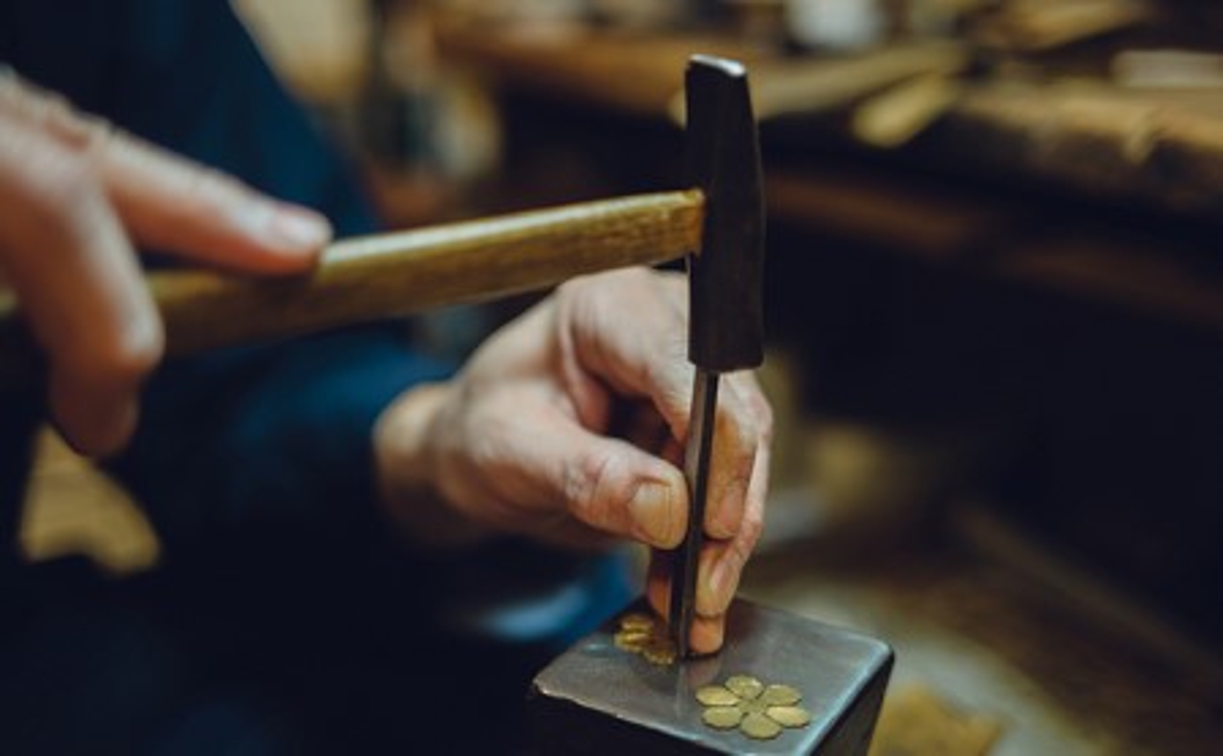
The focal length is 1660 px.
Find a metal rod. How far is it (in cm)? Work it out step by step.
Pixel: (694, 507)
Endpoints: (680, 656), (707, 371)
Span in pixels = √((707 − 680)² + (656 − 371)²) = 286 px
Actual span ≈ 9.0 cm
Depth = focal length × actual span ÷ span in pixels = 1660 × 9.0 ÷ 286 = 52.2 cm
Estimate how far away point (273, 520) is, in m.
0.741
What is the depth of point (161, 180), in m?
0.445
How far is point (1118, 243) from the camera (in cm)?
76.1
